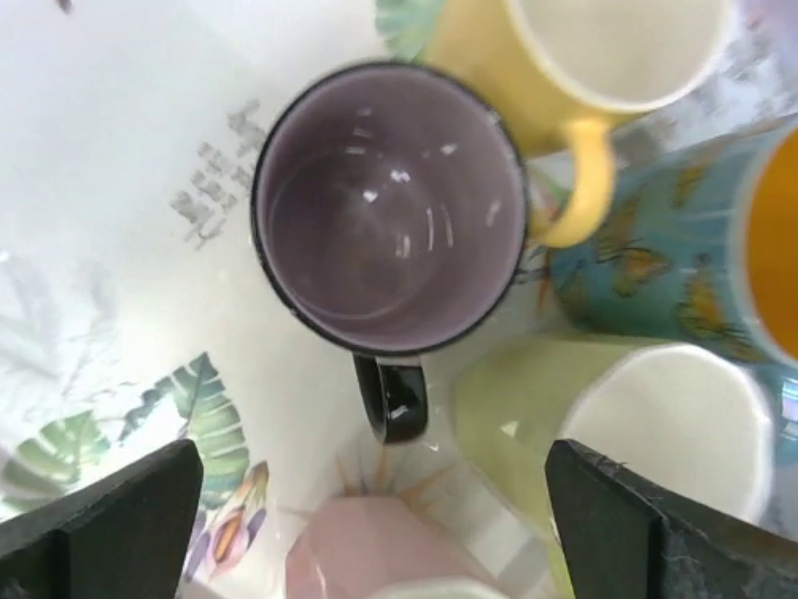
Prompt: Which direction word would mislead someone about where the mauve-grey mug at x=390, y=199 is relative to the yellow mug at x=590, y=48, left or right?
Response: Right

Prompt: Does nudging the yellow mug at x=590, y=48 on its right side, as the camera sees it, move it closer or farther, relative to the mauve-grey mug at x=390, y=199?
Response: Closer

